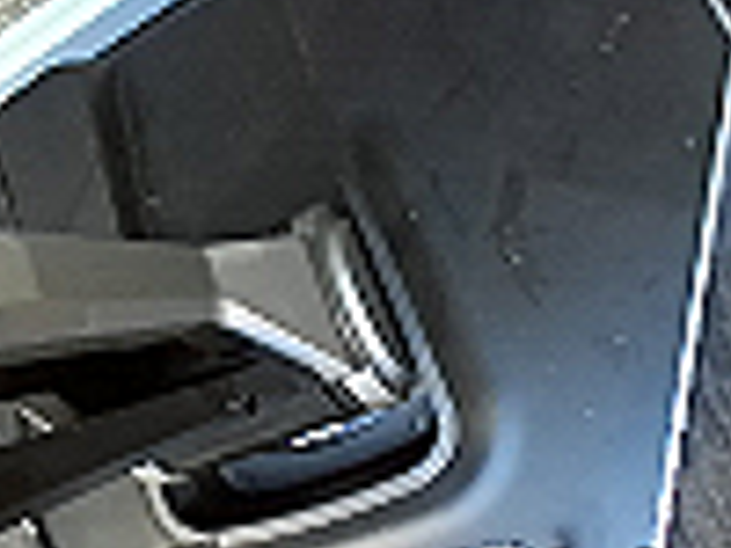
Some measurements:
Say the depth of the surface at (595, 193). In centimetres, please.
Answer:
38.6 centimetres
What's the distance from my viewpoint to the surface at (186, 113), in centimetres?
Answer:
52.8 centimetres
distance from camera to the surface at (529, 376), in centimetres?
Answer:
38.5 centimetres
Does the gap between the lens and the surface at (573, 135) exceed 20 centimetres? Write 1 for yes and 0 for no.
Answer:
1
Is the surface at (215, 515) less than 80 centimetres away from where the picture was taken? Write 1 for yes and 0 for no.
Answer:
1
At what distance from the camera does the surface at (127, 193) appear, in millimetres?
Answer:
513 millimetres
